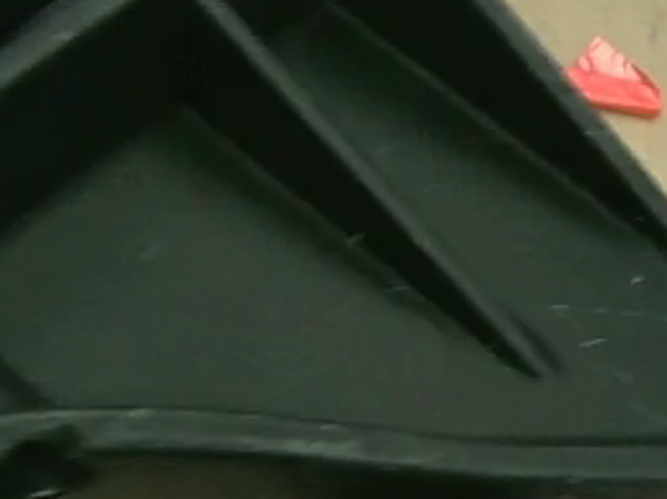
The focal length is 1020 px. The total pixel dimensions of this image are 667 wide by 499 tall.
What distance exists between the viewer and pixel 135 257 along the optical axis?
9.2cm

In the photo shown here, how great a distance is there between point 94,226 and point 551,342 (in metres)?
0.043

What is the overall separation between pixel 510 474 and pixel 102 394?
0.035m

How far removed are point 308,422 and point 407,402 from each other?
0.034ft

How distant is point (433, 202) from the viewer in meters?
0.100

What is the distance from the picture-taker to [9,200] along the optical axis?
89 mm

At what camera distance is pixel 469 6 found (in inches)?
3.95

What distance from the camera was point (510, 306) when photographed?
0.095m

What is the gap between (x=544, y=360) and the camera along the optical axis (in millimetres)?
92

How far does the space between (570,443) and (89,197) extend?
0.048 metres

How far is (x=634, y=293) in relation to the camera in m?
0.098

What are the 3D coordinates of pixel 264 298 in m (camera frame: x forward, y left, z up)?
(0.092, 0.006, -0.004)

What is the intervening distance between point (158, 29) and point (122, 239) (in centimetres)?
1.8

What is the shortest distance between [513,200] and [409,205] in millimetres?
11

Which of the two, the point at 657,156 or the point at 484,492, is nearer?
the point at 484,492

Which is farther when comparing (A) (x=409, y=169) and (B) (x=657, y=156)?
(B) (x=657, y=156)

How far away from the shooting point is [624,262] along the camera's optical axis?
3.92 inches

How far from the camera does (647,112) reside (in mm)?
674

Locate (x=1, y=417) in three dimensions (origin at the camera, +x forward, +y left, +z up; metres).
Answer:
(0.074, 0.023, -0.012)

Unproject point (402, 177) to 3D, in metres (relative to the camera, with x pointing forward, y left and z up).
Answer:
(0.101, -0.007, 0.007)
